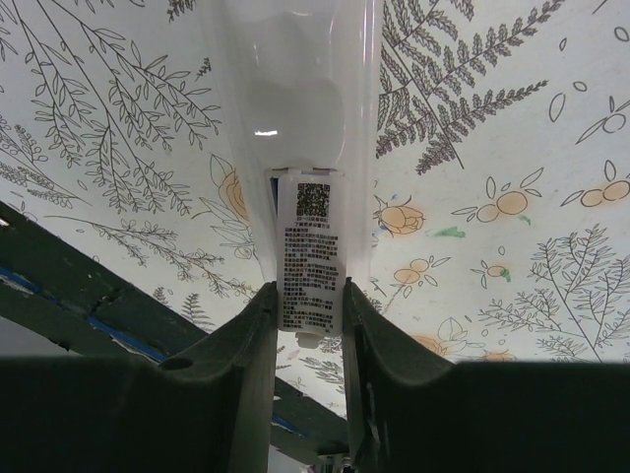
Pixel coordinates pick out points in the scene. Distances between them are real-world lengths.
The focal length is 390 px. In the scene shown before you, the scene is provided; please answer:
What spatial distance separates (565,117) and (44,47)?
173 mm

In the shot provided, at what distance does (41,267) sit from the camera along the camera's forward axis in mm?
225

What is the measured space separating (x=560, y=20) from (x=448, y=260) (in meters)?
0.104

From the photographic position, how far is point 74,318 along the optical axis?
0.848 feet

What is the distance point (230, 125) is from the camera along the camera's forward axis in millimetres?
141

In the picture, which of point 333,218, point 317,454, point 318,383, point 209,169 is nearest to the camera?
point 333,218

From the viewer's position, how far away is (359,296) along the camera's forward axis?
12.5 centimetres

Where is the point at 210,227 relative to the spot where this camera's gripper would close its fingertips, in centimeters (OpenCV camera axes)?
(-4.8, -2.6, 3.2)

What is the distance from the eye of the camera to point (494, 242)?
171 mm

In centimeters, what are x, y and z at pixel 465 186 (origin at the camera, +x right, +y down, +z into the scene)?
(5.8, -2.1, 15.0)

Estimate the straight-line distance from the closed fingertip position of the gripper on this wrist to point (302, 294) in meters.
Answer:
0.015

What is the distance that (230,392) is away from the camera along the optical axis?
5.7 centimetres

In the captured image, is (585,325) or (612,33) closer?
(612,33)

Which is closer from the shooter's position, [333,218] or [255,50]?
[255,50]

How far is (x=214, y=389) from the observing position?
49 millimetres

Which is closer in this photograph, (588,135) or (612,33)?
(612,33)

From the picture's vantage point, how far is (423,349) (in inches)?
3.29

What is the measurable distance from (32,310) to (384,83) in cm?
26.9

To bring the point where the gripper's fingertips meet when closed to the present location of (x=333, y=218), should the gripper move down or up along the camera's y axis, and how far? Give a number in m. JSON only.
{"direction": "up", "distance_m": 0.026}

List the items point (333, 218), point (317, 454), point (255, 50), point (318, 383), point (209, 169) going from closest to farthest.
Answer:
1. point (255, 50)
2. point (333, 218)
3. point (209, 169)
4. point (318, 383)
5. point (317, 454)

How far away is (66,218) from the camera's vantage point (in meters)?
0.186

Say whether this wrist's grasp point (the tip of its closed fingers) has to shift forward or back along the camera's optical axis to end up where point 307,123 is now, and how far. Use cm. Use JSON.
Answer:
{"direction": "back", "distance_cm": 3.6}

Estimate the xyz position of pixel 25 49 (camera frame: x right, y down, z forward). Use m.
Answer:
(-0.096, -0.063, 0.127)

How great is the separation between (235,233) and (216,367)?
0.385 feet

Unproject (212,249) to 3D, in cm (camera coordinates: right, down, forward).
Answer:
(-5.1, 0.4, 19.3)

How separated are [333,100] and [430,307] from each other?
5.52 inches
